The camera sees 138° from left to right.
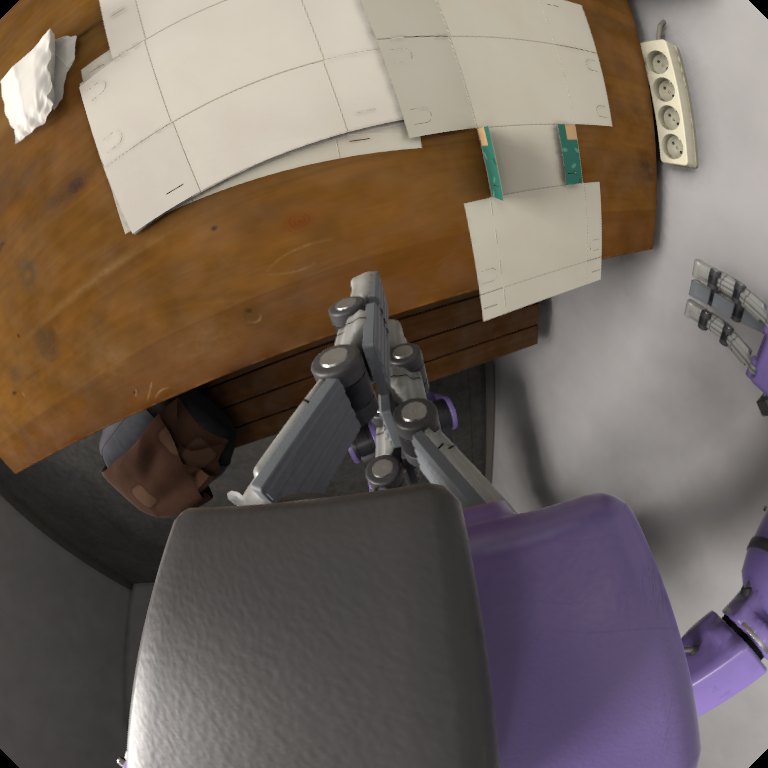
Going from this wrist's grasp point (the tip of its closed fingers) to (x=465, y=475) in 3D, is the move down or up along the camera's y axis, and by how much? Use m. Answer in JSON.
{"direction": "down", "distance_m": 0.039}

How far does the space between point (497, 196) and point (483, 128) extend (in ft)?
0.227

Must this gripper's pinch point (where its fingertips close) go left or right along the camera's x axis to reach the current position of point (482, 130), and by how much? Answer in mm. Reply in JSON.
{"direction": "right", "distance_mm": 88}

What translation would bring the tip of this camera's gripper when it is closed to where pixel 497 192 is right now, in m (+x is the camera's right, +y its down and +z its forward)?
(0.105, -0.167, 0.099)

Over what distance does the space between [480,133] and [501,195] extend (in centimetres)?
6.8

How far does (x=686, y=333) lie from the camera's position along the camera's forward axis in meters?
0.376

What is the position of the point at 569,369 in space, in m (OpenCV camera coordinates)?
(0.522, -0.041, 0.795)

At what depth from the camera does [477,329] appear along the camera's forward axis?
73.3 cm

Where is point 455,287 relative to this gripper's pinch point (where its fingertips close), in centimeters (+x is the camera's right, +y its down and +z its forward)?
(7.4, -8.9, 17.2)

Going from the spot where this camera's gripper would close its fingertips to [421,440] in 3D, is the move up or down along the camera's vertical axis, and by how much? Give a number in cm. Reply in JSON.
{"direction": "down", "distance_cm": 3.2}

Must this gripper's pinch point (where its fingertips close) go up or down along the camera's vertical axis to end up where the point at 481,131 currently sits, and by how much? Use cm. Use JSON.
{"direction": "up", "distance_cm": 22.0}

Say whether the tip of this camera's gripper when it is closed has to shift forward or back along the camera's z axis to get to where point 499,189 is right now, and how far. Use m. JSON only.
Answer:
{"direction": "forward", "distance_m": 0.090}

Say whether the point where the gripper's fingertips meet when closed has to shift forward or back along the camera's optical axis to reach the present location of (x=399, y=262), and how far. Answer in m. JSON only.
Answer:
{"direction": "forward", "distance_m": 0.143}

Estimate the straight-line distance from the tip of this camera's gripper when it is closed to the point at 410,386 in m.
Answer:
0.039

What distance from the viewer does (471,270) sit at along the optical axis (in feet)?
1.044

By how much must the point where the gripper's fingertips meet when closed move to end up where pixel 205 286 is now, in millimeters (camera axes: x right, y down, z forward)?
(-171, -77, 106)

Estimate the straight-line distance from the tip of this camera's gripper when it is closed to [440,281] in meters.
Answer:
0.197

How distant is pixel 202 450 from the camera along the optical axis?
0.587m

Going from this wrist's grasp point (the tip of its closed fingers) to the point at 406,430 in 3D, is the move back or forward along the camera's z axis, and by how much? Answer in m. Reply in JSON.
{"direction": "back", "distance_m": 0.054}

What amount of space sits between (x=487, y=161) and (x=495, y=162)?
25 millimetres
